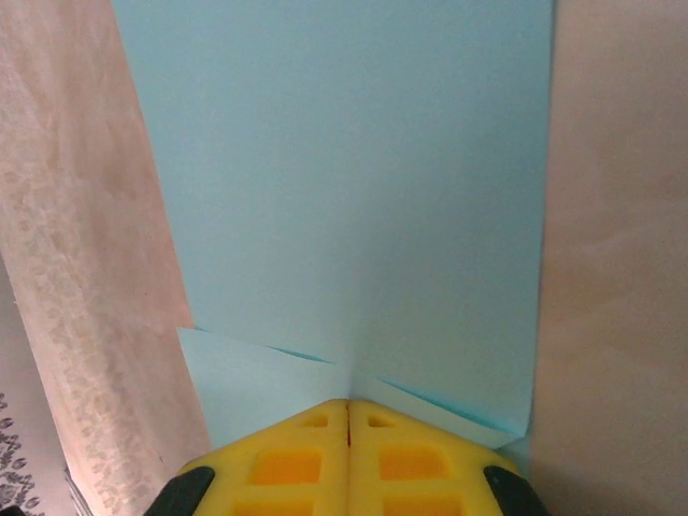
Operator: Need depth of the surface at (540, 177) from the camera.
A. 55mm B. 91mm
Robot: A
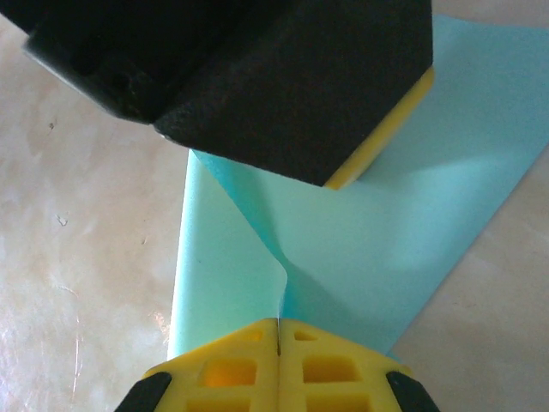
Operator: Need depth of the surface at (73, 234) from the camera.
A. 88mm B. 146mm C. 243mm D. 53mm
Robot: B
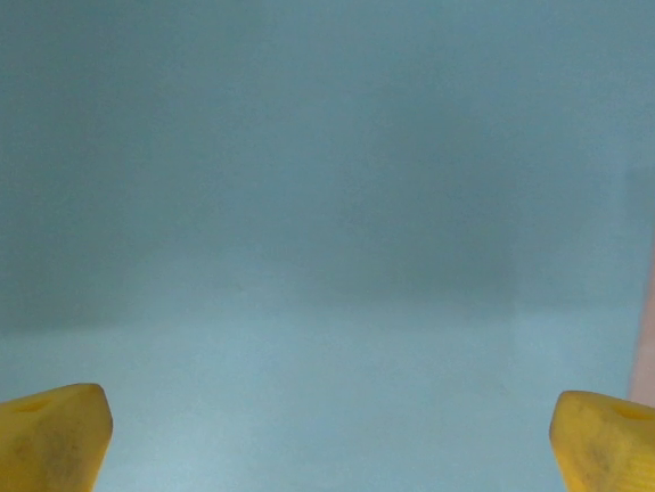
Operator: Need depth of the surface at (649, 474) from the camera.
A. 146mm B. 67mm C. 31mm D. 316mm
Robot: B
